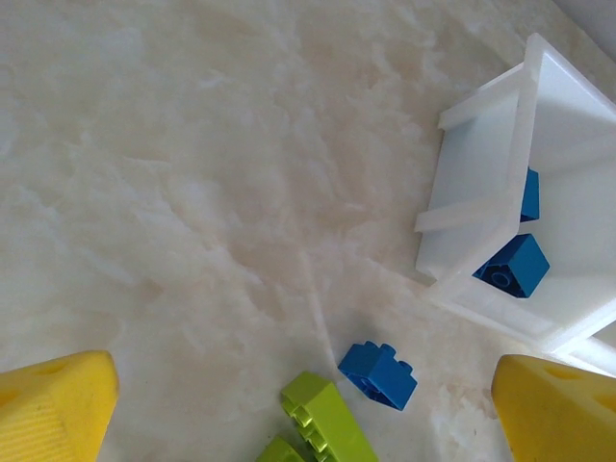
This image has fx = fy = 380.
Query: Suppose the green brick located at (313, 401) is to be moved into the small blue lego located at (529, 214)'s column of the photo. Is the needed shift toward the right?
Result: Yes
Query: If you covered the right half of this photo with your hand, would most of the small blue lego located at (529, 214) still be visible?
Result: No
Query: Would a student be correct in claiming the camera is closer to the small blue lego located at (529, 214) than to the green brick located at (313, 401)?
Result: No
